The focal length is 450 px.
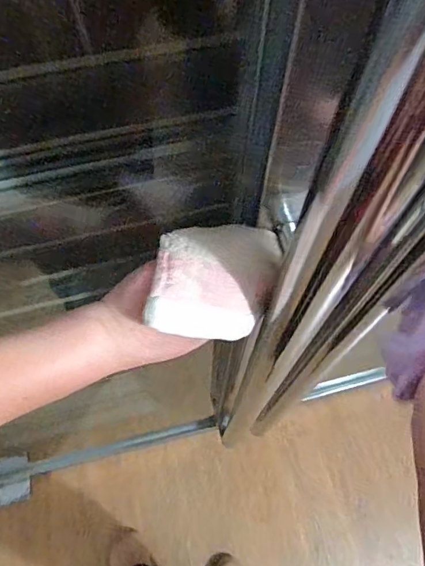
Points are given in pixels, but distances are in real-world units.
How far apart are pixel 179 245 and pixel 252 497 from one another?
112.0cm

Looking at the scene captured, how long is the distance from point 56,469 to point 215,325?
1140 mm

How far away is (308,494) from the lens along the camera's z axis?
4.077 feet

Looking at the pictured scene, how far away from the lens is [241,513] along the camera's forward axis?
122.7 centimetres

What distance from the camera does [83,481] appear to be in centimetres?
125.3

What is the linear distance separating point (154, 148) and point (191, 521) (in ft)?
3.53

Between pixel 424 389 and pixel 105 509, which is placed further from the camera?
pixel 105 509

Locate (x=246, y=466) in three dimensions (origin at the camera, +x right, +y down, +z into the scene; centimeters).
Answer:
(9.6, 52.2, 126.6)

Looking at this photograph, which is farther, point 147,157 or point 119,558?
point 119,558

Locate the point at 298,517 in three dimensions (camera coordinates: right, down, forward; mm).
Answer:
(235, 646, 1226)

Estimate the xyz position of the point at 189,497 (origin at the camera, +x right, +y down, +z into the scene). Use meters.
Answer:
(-0.063, 0.594, 1.232)

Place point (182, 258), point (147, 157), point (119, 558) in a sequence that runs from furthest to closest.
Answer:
1. point (119, 558)
2. point (147, 157)
3. point (182, 258)

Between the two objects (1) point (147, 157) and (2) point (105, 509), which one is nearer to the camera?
(1) point (147, 157)

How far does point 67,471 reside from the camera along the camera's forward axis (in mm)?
1264

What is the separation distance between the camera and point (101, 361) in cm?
34.6

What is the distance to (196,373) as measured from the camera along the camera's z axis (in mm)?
1452

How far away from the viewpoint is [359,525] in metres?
1.20

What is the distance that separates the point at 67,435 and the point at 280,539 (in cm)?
66.2

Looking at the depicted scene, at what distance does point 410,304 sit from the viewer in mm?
412

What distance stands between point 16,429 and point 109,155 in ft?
3.51

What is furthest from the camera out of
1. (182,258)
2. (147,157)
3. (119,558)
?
(119,558)

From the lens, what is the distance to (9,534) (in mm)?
1199

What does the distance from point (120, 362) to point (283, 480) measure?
3.515 feet
